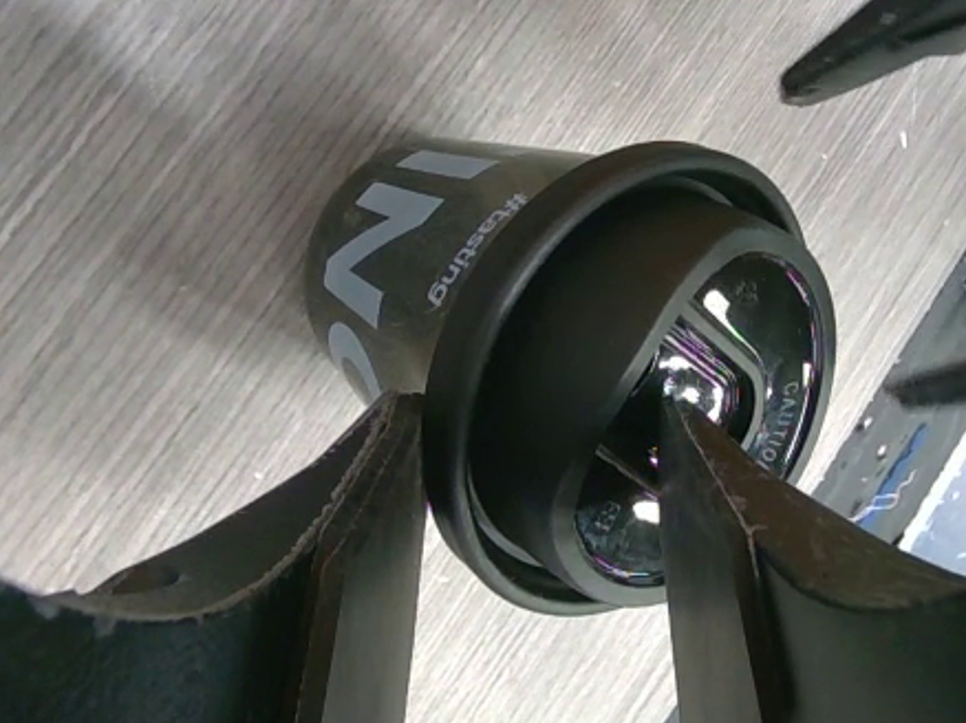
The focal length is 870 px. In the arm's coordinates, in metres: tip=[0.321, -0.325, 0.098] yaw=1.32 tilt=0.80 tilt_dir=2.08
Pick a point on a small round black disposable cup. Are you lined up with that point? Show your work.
Small round black disposable cup: pixel (543, 289)
Going straight down, the gripper lands at: (538, 410)
Gap right in the image ≈ -0.005 m
Gap up in the image ≈ 0.026 m
Image right, in the arm's axes = (cos(yaw), sin(yaw)) = (cos(1.32), sin(1.32)) = (0.248, 0.969)
Image up, in the arm's axes = (-sin(yaw), cos(yaw)) = (-0.969, 0.248)
Move = gap right · image right + gap up · image up = -0.005 · (0.248, 0.969) + 0.026 · (-0.969, 0.248) = (-0.026, 0.002) m
New position = tip + move = (0.321, -0.325) + (-0.026, 0.002) = (0.295, -0.323) m
Distance to move = √((-0.026)² + 0.002²) = 0.026 m
Lined up (within 0.02 m)? 0.026 ≥ 0.02, so no
